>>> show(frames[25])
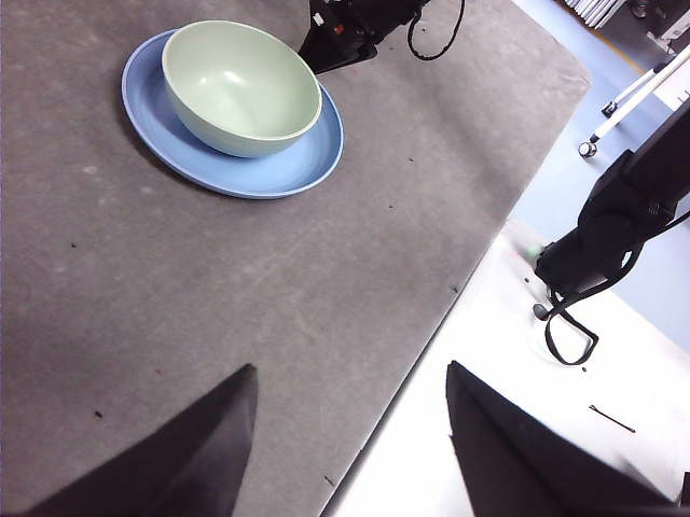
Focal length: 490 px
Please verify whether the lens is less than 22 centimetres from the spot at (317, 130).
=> Nope
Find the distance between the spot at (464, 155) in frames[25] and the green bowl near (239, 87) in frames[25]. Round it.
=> Approximately 28 centimetres
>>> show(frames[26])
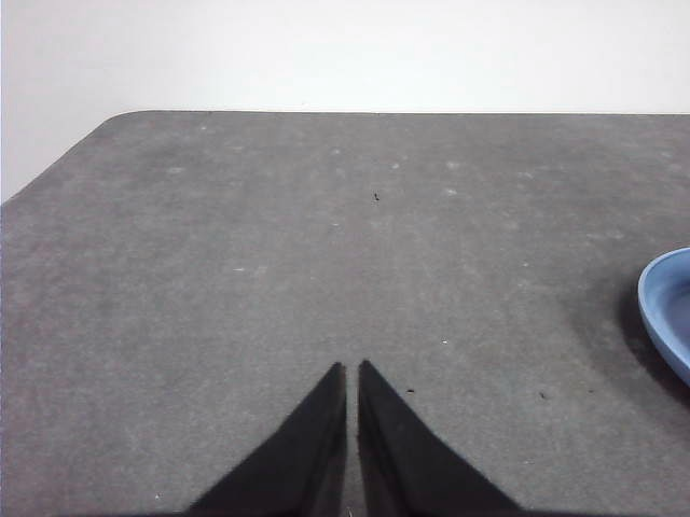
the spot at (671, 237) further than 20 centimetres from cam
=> Yep
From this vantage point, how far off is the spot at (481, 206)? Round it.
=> Approximately 47 centimetres
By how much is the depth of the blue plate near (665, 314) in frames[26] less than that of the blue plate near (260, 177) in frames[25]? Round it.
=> 13 centimetres
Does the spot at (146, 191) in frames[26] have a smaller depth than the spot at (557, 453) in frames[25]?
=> Nope
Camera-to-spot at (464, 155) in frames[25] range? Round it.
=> Approximately 60 centimetres
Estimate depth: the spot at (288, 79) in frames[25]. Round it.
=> Approximately 48 centimetres
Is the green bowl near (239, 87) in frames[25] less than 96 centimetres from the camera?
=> Yep
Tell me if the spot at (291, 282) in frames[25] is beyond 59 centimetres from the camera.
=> Nope
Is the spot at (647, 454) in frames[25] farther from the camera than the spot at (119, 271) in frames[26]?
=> Yep
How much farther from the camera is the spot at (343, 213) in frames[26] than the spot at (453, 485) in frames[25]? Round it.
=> 6 centimetres
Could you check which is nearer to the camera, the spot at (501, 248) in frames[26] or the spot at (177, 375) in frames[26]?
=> The spot at (177, 375) in frames[26]
